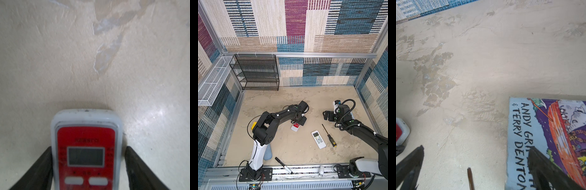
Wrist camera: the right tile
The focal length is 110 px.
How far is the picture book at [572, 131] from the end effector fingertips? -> 5.4 inches
